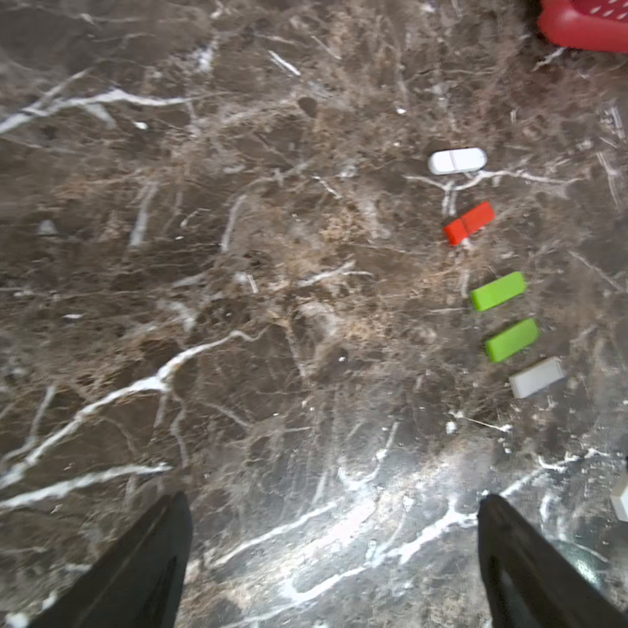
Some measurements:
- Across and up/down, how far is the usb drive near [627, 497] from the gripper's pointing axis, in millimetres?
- 218 mm to the right, 141 mm down
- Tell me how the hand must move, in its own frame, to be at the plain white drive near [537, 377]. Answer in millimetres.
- 184 mm to the right, 99 mm down, 192 mm forward
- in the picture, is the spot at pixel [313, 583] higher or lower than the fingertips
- lower
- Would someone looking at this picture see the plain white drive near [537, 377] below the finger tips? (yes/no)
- no
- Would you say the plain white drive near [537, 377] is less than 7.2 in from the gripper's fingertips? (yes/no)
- no
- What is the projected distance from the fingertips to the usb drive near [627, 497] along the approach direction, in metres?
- 0.11 m
